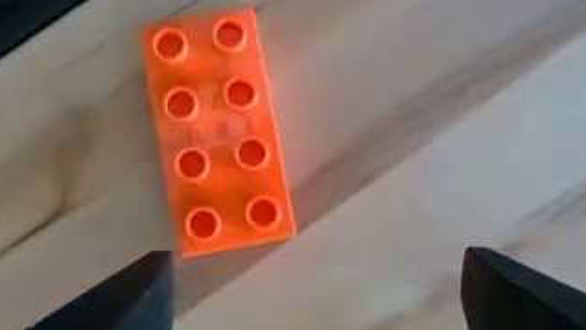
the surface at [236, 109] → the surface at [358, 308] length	3 in
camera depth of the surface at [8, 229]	7 in
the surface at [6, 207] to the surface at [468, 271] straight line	5 in
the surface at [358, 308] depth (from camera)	7 in
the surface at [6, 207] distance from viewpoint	7 in
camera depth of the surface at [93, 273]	7 in
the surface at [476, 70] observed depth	7 in
